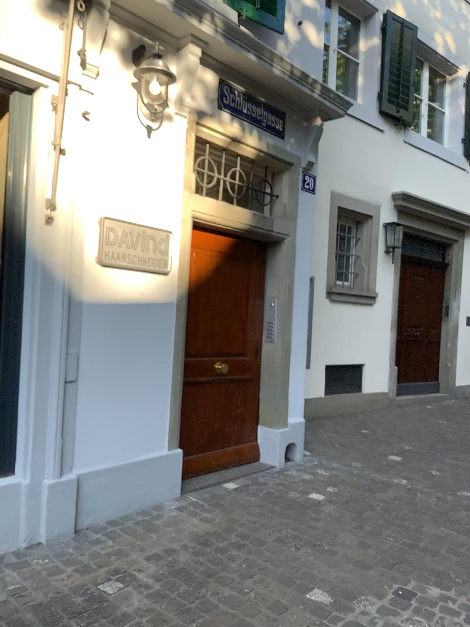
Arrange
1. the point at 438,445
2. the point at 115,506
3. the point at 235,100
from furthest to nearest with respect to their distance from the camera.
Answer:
the point at 438,445 > the point at 235,100 > the point at 115,506

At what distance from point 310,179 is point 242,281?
44.7 inches

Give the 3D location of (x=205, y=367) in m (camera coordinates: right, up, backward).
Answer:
(-0.22, -0.46, -4.01)

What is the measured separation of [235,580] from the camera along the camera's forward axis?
93.0 inches

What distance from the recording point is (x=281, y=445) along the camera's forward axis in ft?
14.0

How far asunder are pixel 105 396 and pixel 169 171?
1493 millimetres

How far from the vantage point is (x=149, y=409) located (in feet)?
11.0

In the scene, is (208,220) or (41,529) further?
(208,220)

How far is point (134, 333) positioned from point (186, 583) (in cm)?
146

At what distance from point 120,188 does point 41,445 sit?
4.97 feet

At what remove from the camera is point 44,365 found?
2768mm

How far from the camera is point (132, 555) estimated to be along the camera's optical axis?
2570 millimetres

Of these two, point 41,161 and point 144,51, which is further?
point 144,51

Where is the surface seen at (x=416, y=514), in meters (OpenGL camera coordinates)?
(1.12, -1.27, -3.21)

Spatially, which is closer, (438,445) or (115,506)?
(115,506)

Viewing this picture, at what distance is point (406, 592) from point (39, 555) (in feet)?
5.71

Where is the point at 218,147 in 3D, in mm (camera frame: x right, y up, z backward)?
(-122, 1201, -3943)

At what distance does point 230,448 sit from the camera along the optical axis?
4.20m

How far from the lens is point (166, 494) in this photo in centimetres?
338

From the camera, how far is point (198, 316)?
3.96 metres

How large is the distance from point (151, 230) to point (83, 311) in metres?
0.69

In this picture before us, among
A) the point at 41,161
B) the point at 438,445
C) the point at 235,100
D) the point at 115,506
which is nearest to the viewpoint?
the point at 41,161

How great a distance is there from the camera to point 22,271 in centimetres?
268
